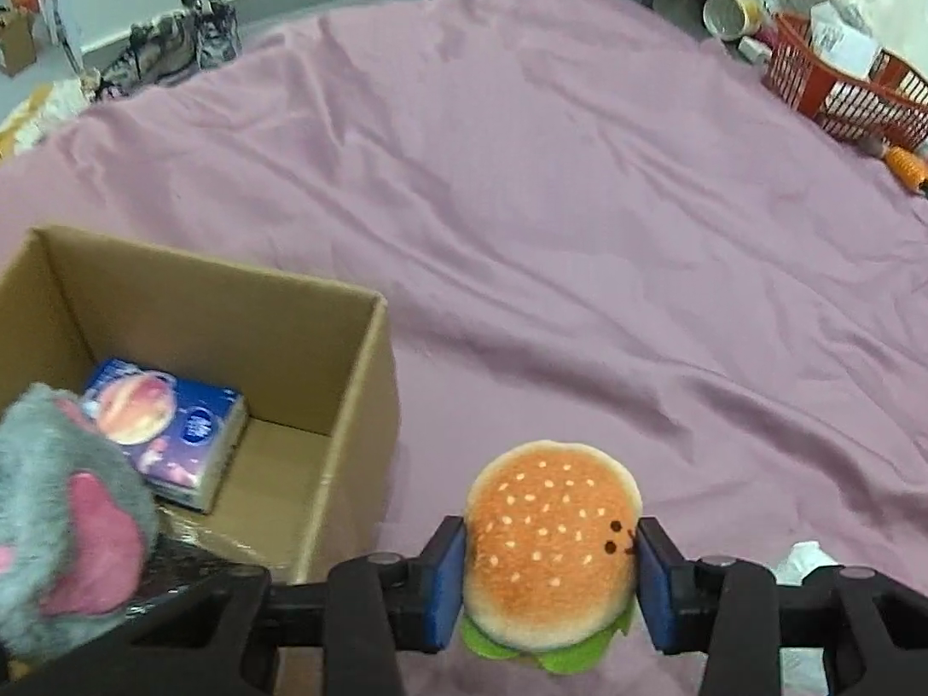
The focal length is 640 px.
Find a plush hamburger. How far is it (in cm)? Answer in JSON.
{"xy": [551, 553], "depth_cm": 12.6}
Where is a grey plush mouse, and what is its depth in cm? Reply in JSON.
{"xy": [39, 536], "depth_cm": 12.8}
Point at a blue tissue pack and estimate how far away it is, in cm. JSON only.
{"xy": [163, 430], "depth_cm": 20.9}
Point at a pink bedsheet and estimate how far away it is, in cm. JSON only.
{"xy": [645, 238], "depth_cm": 36.2}
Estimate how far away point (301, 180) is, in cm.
32.2
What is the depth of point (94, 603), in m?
0.149
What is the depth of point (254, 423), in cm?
24.5
